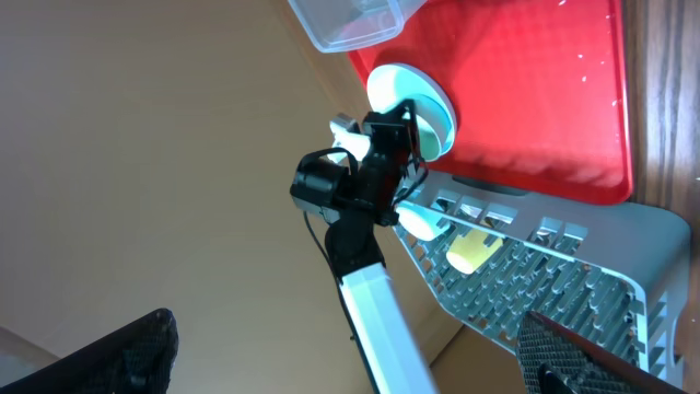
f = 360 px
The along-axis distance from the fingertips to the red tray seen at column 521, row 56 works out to 14 inches.
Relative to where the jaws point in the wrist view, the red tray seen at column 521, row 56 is 2 inches up.
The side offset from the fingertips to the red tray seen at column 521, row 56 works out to 8 inches right.
